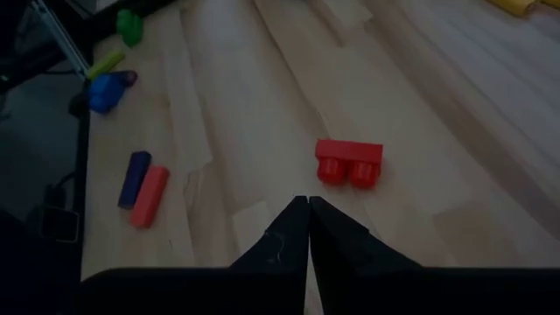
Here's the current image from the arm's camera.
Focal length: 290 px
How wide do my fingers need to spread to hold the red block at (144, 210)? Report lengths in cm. 2.7 centimeters
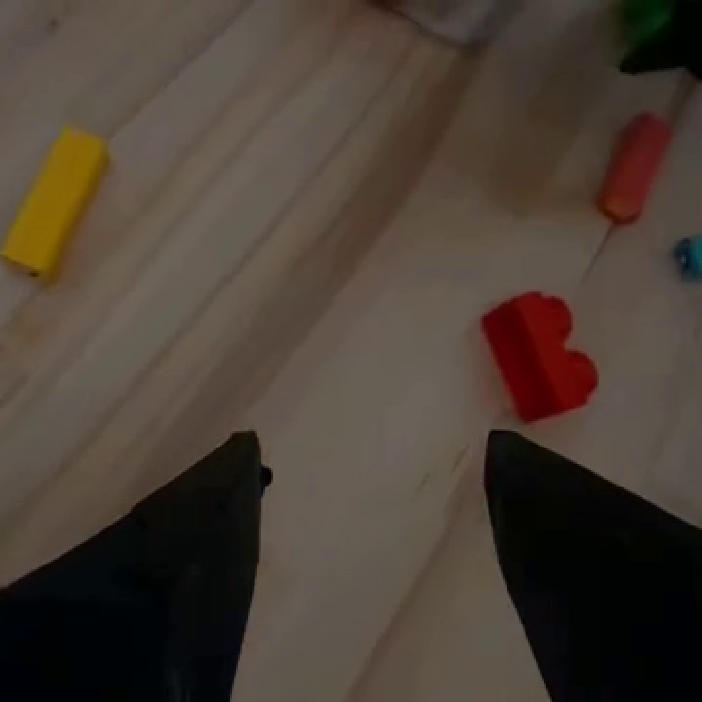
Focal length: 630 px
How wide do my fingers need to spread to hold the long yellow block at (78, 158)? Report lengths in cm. 2.5 centimeters
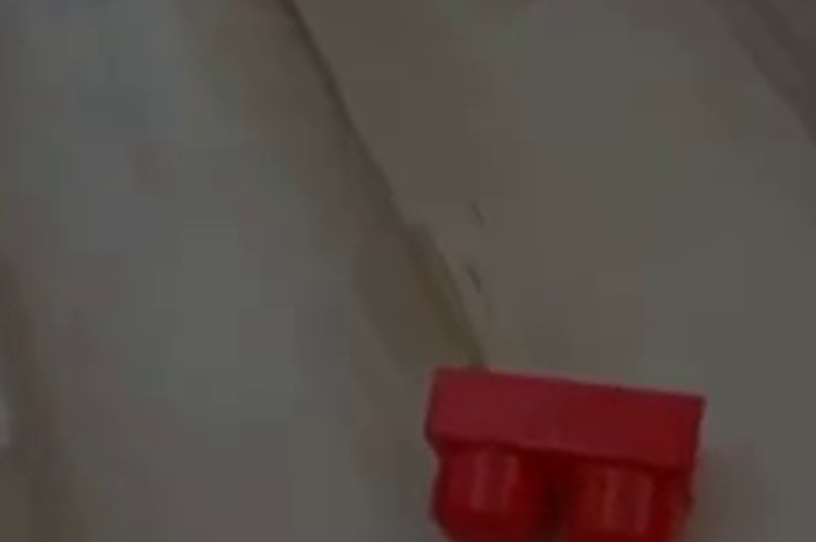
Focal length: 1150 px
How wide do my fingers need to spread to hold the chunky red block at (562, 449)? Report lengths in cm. 5.8 centimeters
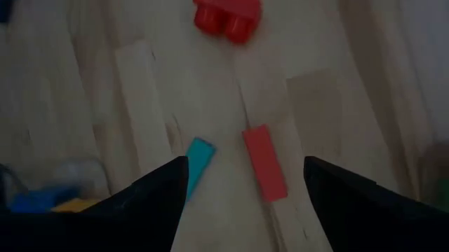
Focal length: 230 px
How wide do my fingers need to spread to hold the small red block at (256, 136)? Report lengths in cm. 2.4 centimeters
